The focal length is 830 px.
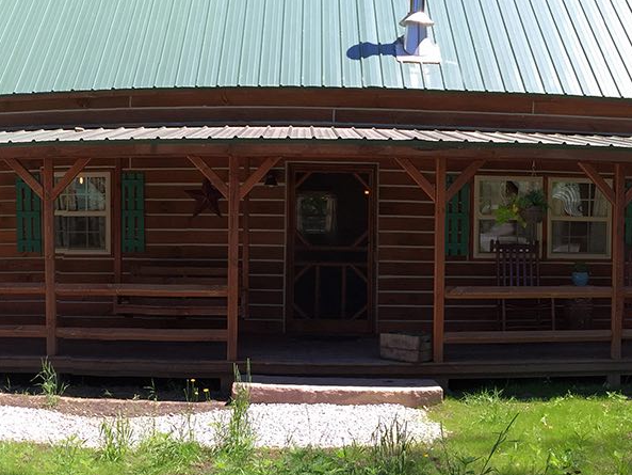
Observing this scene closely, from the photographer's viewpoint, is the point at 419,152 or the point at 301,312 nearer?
the point at 419,152

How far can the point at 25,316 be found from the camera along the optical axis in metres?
11.7

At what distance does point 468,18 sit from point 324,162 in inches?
124

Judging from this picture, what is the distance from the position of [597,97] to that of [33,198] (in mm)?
7805

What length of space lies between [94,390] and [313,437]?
325cm

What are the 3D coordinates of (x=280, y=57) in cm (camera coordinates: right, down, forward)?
(-48, -245, 1127)

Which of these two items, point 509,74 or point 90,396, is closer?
point 90,396

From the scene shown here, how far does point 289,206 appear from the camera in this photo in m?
11.5

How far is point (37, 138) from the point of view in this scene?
9.48m

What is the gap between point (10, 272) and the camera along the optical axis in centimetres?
1164

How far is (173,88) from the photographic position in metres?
10.9

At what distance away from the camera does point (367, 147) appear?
28.3ft

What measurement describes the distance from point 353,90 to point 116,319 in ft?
14.6

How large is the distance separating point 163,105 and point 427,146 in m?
4.23

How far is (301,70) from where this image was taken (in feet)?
36.2

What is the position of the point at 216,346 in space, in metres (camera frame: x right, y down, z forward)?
(-1.27, 1.39, 10.65)

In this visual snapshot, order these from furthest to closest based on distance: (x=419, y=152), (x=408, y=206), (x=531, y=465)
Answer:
(x=408, y=206) > (x=419, y=152) > (x=531, y=465)

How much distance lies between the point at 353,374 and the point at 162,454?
3.26 meters

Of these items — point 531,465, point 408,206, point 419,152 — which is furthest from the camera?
point 408,206

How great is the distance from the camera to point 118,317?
11340 mm

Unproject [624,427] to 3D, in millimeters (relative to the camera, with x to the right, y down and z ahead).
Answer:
(2863, 1763, 7756)

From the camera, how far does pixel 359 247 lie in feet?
38.2

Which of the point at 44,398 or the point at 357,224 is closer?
the point at 44,398
